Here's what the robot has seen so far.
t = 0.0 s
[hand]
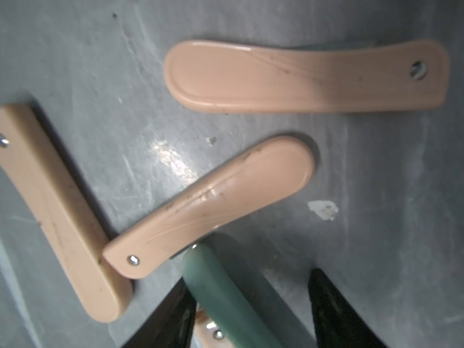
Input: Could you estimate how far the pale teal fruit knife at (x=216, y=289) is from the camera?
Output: Somewhere near 0.081 meters.
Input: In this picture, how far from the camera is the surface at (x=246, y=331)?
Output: It's roughly 0.079 meters from the lens.
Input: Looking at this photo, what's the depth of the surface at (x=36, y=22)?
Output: Depth: 0.080 meters.
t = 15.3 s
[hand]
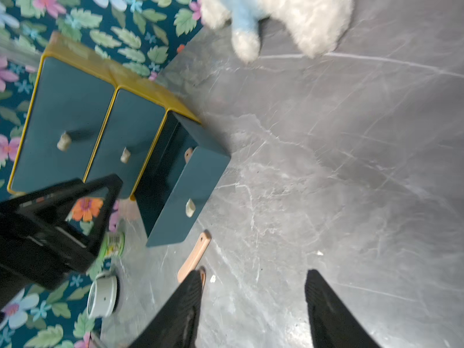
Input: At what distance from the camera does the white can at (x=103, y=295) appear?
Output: Roughly 0.519 meters.
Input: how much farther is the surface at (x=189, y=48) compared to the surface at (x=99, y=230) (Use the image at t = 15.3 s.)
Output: Depth difference is 0.314 meters.
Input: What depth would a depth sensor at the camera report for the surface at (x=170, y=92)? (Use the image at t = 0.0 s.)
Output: Close to 0.072 meters.
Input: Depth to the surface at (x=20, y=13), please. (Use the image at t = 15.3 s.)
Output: I'd say 0.501 meters.
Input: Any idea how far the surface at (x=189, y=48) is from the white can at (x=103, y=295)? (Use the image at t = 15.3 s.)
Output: roughly 0.622 meters
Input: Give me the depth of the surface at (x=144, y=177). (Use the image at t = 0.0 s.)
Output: The depth is 0.090 meters.
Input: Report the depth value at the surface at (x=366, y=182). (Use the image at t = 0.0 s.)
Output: The surface at (x=366, y=182) sits about 0.079 meters away.
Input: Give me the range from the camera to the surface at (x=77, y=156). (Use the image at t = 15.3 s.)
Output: Roughly 0.302 meters from the viewpoint.
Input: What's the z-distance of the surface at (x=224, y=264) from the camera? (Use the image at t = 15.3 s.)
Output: The camera is 0.295 meters from the surface at (x=224, y=264).
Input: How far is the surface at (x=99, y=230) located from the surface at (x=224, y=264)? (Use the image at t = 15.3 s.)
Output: It's about 0.167 meters.
